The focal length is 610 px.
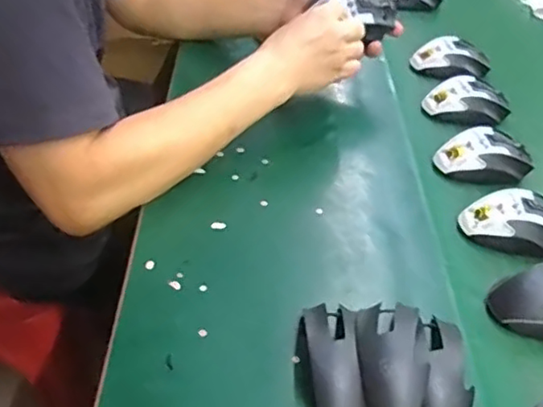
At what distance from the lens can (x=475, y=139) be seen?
0.714 meters

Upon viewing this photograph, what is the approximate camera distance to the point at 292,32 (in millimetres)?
660

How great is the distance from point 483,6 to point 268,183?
0.708 m

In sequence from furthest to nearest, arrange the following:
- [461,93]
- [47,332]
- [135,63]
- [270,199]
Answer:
1. [135,63]
2. [47,332]
3. [461,93]
4. [270,199]

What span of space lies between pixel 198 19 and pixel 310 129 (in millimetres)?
256

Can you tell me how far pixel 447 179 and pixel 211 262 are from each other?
0.307 m

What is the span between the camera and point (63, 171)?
54.6 cm

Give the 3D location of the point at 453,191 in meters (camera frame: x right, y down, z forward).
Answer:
(0.206, -0.013, 0.690)

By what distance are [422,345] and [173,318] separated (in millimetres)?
206

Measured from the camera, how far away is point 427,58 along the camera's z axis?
0.892 metres

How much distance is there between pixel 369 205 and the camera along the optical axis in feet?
2.118

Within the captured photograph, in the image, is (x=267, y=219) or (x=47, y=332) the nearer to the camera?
(x=267, y=219)

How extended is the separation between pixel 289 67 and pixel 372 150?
14.7cm

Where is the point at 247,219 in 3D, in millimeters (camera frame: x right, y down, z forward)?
(-24, 16, 613)

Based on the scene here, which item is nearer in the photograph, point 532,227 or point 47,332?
point 532,227

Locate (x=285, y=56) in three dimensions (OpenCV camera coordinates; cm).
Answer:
(1.5, -15.3, 65.6)

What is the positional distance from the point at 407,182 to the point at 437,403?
30.2cm

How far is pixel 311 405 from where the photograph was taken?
0.450 metres

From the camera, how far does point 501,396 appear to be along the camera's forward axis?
48.3 centimetres

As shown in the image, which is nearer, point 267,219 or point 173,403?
point 173,403

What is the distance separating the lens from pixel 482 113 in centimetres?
79.2

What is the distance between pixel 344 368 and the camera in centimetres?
45.1

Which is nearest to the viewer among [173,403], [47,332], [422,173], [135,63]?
[173,403]
